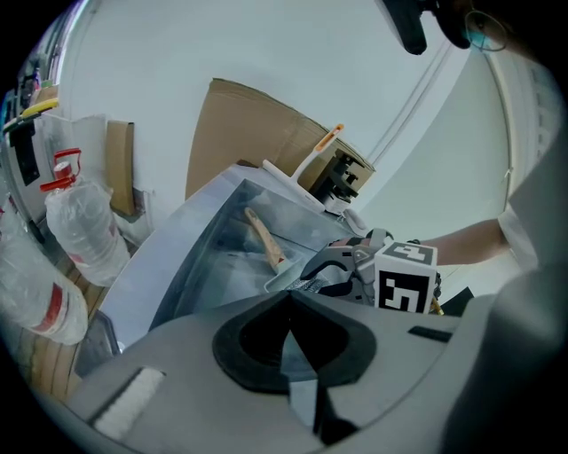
The camera sees the point at <358, 284> at a depth of 17 centimetres.
The range offset of the point at <360, 223> beyond the point at <259, 183> is 11 centimetres.
The point at <249, 137> lies at roughly 37 centimetres from the camera.
The image puts the point at <278, 117> at a depth of 33 centimetres.
